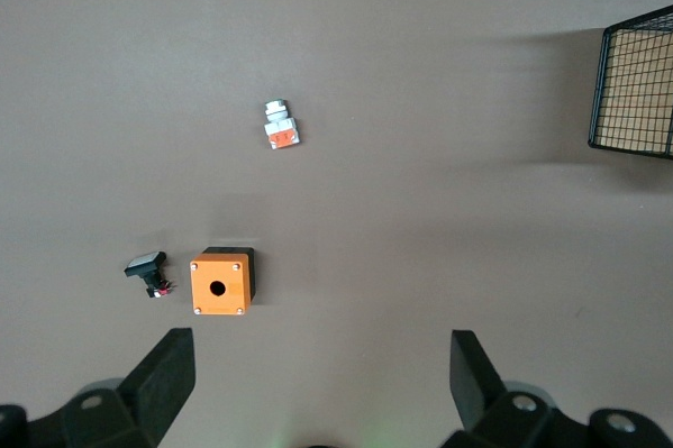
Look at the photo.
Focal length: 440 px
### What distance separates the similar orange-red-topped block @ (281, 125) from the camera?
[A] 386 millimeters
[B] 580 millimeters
[B]

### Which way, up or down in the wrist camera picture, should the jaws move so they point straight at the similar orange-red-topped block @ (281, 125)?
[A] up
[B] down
[A]

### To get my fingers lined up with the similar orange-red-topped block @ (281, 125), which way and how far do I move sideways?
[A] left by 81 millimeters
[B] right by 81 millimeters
[A]

